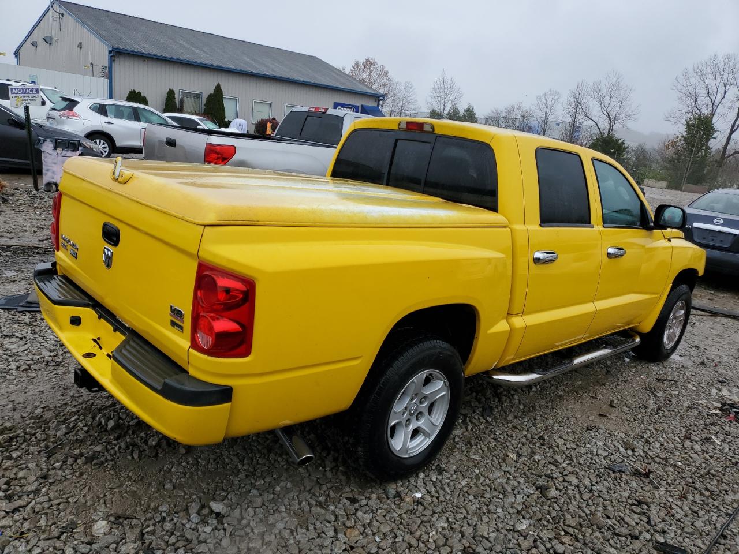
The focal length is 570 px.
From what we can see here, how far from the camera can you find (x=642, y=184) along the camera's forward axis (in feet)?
113

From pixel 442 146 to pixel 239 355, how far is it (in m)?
2.07

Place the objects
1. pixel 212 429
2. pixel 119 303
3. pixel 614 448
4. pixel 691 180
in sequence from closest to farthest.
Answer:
1. pixel 212 429
2. pixel 119 303
3. pixel 614 448
4. pixel 691 180

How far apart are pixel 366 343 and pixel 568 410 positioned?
93.7 inches

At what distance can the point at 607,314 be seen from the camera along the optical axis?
13.5 feet

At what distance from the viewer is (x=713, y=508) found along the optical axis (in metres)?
3.18

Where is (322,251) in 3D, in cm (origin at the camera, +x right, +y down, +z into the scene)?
(-19, -10, 227)

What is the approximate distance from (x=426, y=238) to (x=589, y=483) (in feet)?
5.91

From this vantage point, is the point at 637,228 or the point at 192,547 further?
the point at 637,228

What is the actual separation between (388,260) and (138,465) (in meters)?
1.69

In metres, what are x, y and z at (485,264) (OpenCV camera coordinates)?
(0.60, -0.07, 2.95)

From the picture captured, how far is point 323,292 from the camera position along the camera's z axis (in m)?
2.26

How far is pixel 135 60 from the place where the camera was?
25594 millimetres

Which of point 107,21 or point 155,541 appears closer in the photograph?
point 155,541

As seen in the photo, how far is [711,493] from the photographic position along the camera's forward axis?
10.9ft

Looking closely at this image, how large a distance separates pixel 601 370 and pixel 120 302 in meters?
4.11

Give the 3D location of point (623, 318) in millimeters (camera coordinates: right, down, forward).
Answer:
(1962, 318, 4406)

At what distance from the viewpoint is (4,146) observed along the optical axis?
11.4 meters

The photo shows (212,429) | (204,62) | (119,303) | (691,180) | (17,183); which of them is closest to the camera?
(212,429)

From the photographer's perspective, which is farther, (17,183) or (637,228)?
(17,183)

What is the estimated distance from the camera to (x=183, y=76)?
27453 mm

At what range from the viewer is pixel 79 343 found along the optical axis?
278 centimetres

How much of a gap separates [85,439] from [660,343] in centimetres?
464
